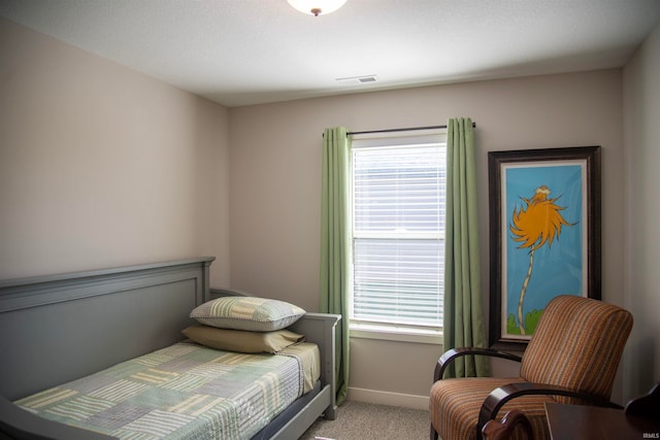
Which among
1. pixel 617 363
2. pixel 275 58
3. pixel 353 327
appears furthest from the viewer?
pixel 353 327

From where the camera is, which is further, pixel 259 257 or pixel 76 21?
pixel 259 257

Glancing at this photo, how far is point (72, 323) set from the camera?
2.45 m

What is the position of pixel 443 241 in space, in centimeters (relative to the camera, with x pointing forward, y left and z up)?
(333, -90, -17)

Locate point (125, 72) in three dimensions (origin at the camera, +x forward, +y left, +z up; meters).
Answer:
(2.90, 1.40, 1.01)

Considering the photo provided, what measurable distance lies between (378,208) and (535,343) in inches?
60.7

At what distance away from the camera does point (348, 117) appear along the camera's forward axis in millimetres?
3607

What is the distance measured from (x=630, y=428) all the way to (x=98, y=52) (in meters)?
3.25

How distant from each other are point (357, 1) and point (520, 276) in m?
2.18

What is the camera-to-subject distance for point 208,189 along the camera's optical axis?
3742mm

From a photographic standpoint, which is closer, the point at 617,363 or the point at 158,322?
the point at 617,363

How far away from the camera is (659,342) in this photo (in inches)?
90.2

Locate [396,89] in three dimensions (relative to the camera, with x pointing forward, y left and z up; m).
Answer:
(3.46, -0.54, 1.07)

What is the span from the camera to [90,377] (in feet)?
8.01

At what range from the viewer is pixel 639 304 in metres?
2.63

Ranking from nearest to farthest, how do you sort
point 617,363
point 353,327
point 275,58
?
point 617,363 → point 275,58 → point 353,327

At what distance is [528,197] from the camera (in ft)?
10.1

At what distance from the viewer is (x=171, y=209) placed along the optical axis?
3309 mm

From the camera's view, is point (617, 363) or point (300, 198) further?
point (300, 198)

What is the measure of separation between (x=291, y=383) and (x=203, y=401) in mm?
677

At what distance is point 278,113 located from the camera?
12.6 feet

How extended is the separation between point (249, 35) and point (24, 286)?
1812mm

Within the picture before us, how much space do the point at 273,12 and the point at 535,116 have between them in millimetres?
2046
